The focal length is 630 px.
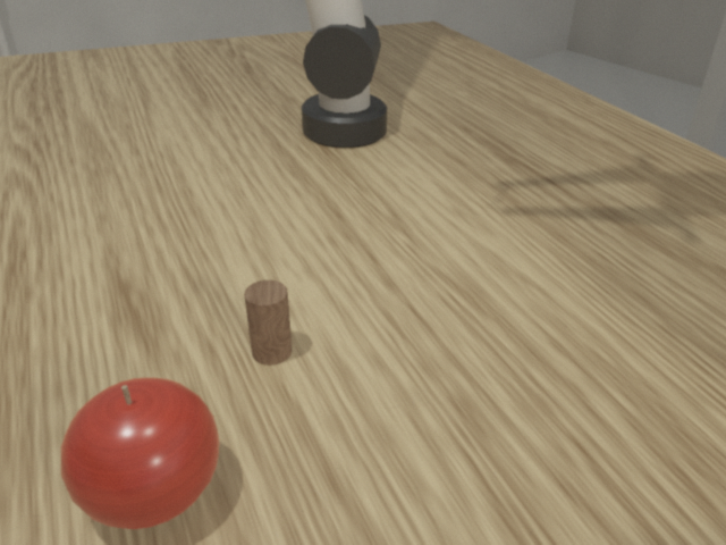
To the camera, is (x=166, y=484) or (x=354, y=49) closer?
(x=166, y=484)

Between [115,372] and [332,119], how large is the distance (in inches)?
14.96

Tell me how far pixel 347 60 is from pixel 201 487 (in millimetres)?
478

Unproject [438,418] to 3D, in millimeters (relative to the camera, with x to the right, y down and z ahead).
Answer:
(46, 88, 376)

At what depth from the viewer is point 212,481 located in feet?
1.118

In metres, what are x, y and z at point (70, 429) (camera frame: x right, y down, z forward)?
(-0.135, 0.073, 0.298)

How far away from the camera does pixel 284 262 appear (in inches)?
20.24

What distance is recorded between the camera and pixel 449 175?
65.0cm

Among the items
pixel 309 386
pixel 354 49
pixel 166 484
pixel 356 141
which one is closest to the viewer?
pixel 166 484

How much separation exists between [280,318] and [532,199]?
1.054ft

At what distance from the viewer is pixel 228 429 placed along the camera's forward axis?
1.215ft

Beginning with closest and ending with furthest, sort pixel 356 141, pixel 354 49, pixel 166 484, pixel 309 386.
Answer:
pixel 166 484 → pixel 309 386 → pixel 354 49 → pixel 356 141

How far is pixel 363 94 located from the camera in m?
0.696

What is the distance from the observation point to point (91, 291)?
1.580 feet

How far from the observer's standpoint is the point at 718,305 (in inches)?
18.42

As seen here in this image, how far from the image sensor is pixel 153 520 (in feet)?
0.971

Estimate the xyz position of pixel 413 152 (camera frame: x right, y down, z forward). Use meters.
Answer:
(0.057, -0.134, 0.697)

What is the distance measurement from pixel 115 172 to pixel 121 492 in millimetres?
440

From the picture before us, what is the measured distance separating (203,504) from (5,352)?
19.3 centimetres

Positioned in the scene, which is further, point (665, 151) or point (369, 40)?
point (665, 151)

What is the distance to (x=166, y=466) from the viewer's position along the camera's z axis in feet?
0.942

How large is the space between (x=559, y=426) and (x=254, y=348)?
7.78 inches
